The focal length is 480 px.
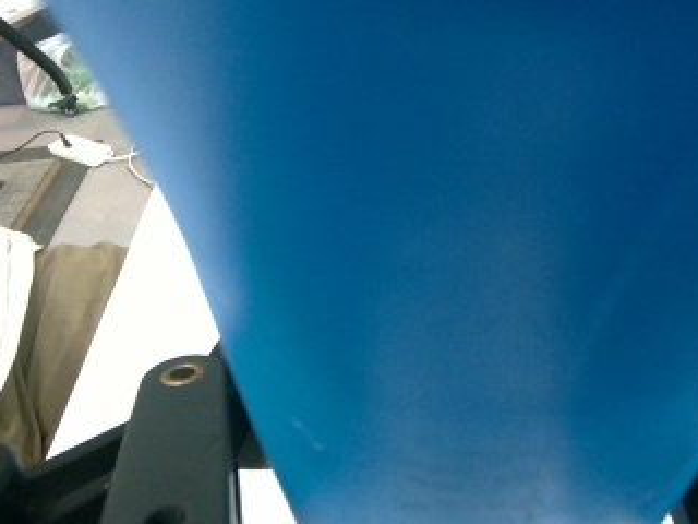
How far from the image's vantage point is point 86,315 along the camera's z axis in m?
0.351

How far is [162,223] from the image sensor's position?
0.258 m

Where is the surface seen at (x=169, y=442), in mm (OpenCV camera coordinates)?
(-24, 24, 66)

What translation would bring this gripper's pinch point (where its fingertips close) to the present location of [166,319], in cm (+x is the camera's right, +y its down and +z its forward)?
(-9.5, 1.8, 9.8)

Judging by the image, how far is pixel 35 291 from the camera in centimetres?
35.1

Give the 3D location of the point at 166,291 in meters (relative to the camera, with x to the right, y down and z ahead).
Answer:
(-0.082, 0.013, 0.221)

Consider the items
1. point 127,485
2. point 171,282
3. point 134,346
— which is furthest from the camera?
point 171,282

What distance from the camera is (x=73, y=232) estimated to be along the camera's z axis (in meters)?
1.348

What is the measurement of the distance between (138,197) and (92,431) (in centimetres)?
139.1

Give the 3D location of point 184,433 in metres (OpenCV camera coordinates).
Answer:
(-0.022, 0.023, 0.067)

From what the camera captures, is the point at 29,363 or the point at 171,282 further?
the point at 29,363

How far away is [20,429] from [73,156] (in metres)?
1.525

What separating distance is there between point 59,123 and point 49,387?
5.750ft

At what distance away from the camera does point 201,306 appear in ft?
0.696

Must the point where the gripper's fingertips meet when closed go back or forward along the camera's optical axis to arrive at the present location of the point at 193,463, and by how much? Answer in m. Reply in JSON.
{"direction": "back", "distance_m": 0.049}

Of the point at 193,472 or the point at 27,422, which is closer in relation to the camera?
the point at 193,472

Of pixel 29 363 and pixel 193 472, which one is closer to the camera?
pixel 193 472

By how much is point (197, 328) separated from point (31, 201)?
149.6 cm

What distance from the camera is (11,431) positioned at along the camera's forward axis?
30.2cm

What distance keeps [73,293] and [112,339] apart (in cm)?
18.2

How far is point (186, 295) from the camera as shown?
218 mm

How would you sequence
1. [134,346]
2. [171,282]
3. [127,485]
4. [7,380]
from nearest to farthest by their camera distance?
[127,485] < [134,346] < [171,282] < [7,380]

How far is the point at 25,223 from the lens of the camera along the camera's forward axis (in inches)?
54.51

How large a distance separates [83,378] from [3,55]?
2.118 metres

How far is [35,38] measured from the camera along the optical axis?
197.6cm

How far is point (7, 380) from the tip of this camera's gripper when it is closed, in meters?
0.309
